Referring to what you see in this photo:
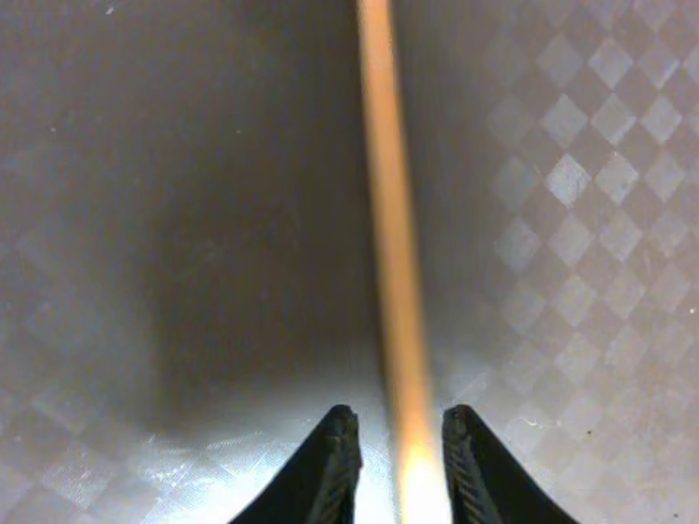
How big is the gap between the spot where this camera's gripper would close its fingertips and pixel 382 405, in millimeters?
32

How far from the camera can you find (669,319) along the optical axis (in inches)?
5.58

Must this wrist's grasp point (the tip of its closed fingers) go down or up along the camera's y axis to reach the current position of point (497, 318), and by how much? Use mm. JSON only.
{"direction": "up", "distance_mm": 18}

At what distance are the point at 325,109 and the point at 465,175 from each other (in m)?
0.042

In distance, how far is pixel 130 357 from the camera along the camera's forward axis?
118 millimetres

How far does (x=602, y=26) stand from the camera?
0.448 ft

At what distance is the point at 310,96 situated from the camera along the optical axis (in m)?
0.124

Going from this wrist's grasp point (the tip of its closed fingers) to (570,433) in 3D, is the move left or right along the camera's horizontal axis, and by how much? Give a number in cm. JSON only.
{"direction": "right", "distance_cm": 5.8}

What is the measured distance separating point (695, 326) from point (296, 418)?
0.130 meters

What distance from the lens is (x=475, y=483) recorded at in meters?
0.064

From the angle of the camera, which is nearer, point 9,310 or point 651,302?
point 9,310

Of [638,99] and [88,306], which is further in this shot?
[638,99]

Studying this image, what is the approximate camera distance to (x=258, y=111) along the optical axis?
0.399ft

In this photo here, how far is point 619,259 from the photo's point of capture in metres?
0.139

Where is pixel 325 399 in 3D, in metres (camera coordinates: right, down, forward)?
(-0.006, 0.036, 0.125)

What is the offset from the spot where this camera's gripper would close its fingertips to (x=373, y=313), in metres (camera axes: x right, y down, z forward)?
(-0.002, -0.020, 0.032)

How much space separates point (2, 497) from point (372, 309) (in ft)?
0.309

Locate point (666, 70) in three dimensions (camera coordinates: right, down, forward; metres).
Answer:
(0.101, -0.061, 0.141)

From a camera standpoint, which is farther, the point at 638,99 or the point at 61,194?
the point at 638,99

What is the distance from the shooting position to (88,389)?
4.59 inches

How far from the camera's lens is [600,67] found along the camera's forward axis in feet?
0.449

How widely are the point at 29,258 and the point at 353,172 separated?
3.05 inches

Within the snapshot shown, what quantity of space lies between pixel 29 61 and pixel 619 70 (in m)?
0.158

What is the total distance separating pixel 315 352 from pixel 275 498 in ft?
0.209

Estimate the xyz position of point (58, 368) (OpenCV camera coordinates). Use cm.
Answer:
(-6.7, 2.5, 11.6)
